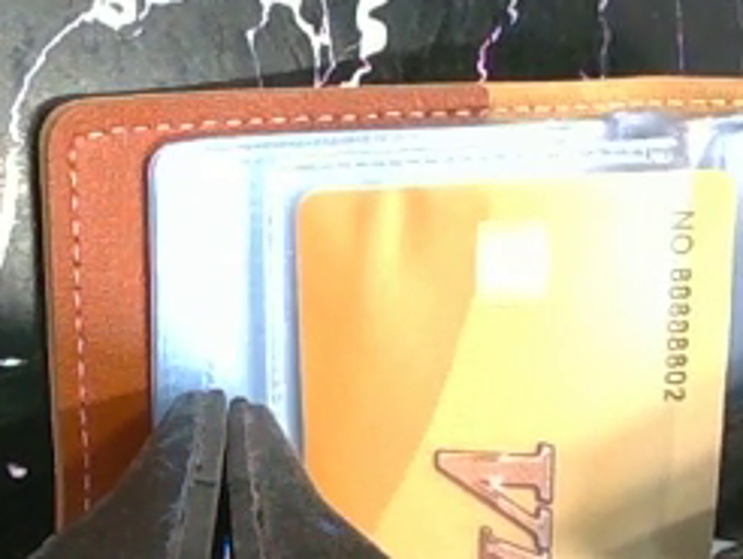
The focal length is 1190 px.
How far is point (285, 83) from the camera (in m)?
0.152
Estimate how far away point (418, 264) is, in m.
0.143
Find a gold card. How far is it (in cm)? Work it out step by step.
Position in the image: (511, 342)
Edge pixels: (303, 401), (723, 401)
Size in pixels = 723 - 303 = 420 px
True size ≈ 5.1 cm
Depth = focal length · true size / size in pixels = 1190 · 5.1 / 420 = 14.4 cm
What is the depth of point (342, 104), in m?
0.146
